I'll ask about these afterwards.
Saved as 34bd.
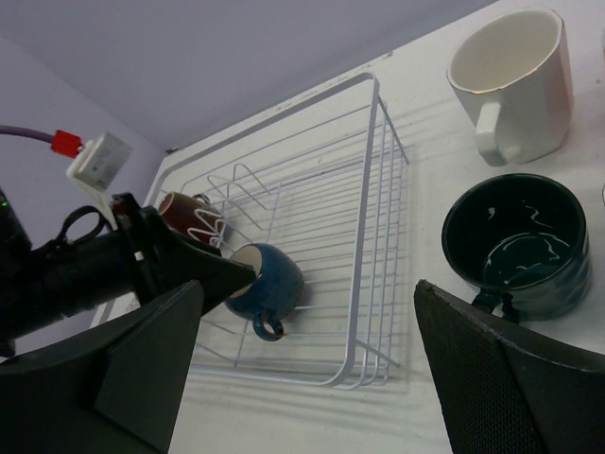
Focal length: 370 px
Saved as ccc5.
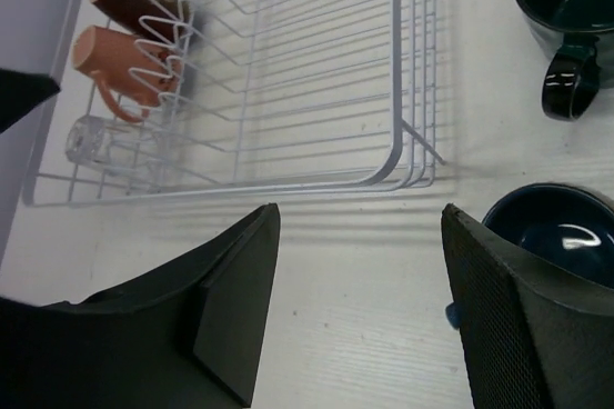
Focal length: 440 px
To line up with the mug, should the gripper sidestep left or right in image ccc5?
left
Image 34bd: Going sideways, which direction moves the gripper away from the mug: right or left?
left
